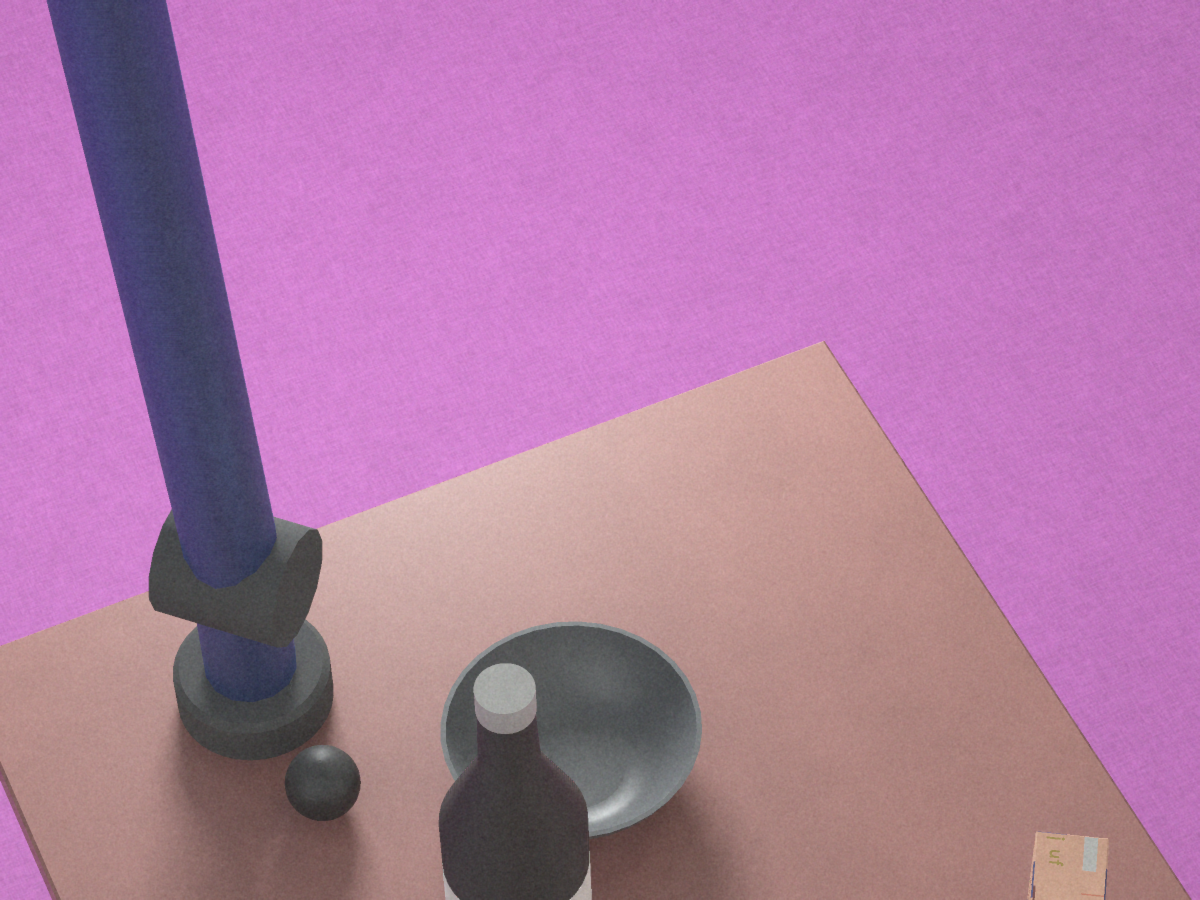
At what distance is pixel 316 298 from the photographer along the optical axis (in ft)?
11.114

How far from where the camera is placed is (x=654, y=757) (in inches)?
85.29

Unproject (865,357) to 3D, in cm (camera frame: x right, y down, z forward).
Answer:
(23.2, -8.1, 333.3)

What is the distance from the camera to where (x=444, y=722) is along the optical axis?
7.040 feet

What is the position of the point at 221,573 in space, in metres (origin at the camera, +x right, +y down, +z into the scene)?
(-0.205, 0.067, 2.066)

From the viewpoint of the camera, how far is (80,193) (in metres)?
3.472

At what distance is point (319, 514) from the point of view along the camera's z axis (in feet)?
10.616

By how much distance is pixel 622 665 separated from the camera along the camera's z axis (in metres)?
2.189

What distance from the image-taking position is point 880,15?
3595mm

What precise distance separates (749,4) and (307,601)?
1595 millimetres

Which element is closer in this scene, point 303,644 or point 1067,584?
point 303,644

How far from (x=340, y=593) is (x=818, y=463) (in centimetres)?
30.1

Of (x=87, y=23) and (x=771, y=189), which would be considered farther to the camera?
(x=771, y=189)

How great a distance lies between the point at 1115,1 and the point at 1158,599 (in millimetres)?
701

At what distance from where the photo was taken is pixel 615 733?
2184mm

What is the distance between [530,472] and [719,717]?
0.213m
